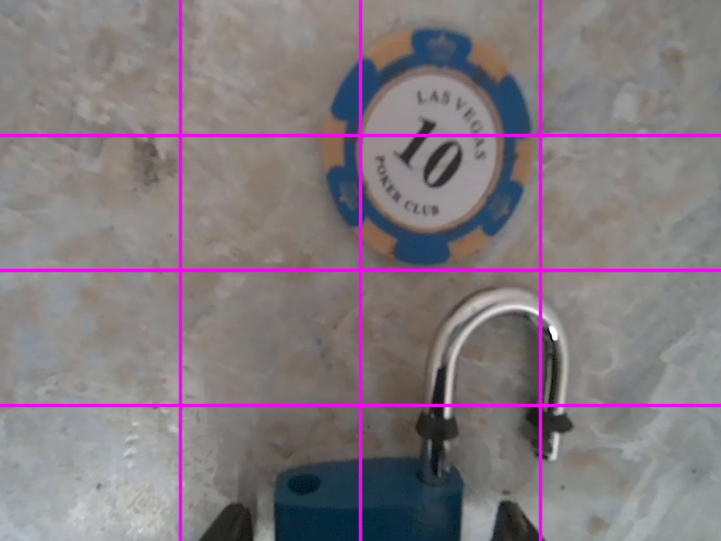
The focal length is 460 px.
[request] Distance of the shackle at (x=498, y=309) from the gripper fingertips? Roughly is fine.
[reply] 52 millimeters
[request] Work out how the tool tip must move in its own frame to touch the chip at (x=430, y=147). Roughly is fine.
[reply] Right 15 millimeters / up 67 millimeters / forward 26 millimeters
